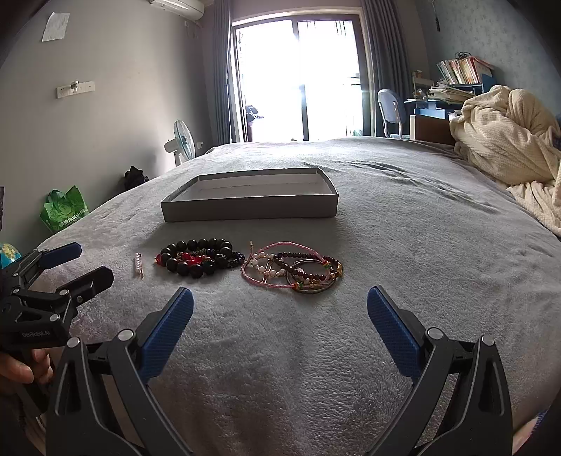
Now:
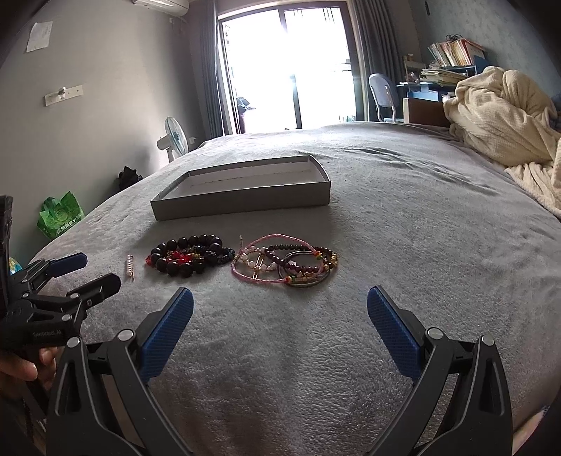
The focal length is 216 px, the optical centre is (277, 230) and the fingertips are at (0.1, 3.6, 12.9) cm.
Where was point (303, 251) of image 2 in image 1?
[311, 259]
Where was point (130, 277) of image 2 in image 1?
[139, 274]
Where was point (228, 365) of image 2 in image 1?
[238, 362]
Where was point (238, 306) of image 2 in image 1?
[248, 308]
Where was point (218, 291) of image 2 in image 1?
[229, 293]
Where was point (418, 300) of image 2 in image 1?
[418, 309]
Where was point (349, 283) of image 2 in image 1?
[354, 291]
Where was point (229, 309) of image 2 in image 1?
[240, 310]
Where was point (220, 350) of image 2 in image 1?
[230, 348]
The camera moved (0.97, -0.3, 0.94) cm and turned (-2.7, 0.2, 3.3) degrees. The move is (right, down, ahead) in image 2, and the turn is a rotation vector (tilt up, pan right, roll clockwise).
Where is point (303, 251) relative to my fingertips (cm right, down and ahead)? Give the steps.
In image 1: (311, 259)
Lens distortion: small
Corrected for the turn = (311, 259) rotated by (2.7, -0.2, -3.3) degrees = (311, 247)
Disparity in x = 311 - 303 = 8 px, too small to triangulate
Depth: about 22.7 cm
Right of the camera = (x - centre x) * depth / focal length = (303 - 277) * 22.7 / 216 = 2.7 cm
Down from the camera = (y - centre y) * depth / focal length = (251 - 230) * 22.7 / 216 = 2.2 cm
Offset = (right, down, depth) - fingertips = (2.7, 2.2, 22.7) - (0.1, 3.6, 12.9) = (2.6, -1.4, 9.8) cm
Between the fingers? no
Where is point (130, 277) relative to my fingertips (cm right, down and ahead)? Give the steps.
In image 1: (139, 274)
Lens distortion: too large to triangulate
Depth: about 19.3 cm
Right of the camera: about -16.1 cm
Down from the camera: about 5.2 cm
Offset = (right, down, depth) - fingertips = (-16.1, 5.2, 19.3) - (0.1, 3.6, 12.9) = (-16.2, 1.6, 6.4) cm
Between the fingers? no
